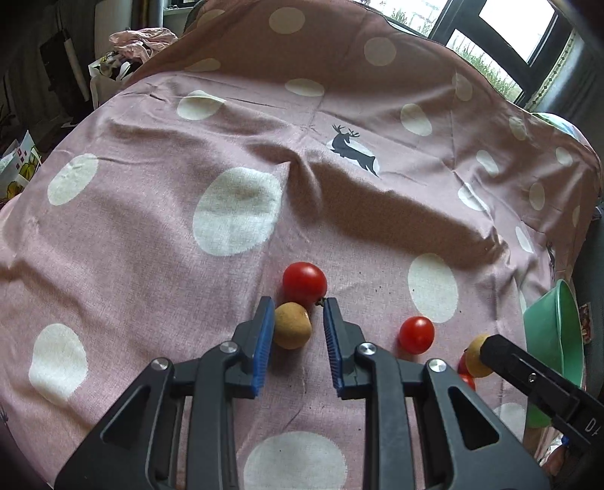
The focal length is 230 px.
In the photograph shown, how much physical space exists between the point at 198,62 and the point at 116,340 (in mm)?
462

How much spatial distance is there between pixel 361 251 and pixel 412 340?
0.08 metres

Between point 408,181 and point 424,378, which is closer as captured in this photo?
point 424,378

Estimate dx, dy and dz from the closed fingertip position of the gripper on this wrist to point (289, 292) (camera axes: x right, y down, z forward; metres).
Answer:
(-0.008, -0.008, 0.005)

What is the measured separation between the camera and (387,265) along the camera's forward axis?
7.23 inches

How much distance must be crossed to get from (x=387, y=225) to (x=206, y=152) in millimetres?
168

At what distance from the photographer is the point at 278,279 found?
0.485ft

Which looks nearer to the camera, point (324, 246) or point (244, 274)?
point (244, 274)

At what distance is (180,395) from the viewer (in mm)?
62

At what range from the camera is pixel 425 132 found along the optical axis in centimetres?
31.5

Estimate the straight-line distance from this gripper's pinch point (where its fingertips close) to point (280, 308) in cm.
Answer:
1.4

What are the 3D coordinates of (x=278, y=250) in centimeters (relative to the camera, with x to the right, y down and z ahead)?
(-1.6, 0.2, 15.0)

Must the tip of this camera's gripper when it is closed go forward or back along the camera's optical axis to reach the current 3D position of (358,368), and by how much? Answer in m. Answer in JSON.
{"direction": "back", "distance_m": 0.059}

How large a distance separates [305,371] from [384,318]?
71 millimetres

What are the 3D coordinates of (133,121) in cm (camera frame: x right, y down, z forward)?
(-19.5, -14.5, 18.4)

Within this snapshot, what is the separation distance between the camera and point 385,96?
32.2cm

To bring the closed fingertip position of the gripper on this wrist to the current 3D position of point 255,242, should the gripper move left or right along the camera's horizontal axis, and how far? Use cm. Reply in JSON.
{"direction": "left", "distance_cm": 2.7}

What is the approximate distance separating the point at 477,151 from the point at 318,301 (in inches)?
17.98

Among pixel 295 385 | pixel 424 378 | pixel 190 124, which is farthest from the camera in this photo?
pixel 190 124

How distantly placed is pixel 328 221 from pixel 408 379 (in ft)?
0.45

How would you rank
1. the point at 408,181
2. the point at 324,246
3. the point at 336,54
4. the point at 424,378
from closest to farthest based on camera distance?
the point at 424,378, the point at 324,246, the point at 408,181, the point at 336,54

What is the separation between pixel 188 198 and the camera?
0.509 feet

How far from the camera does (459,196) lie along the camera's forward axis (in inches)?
10.43

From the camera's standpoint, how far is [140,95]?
0.704 ft

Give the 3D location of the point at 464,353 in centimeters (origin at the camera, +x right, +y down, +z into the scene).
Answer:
(13.9, 9.2, 14.9)

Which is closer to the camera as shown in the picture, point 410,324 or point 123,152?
point 410,324

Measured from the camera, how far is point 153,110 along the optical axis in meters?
0.21
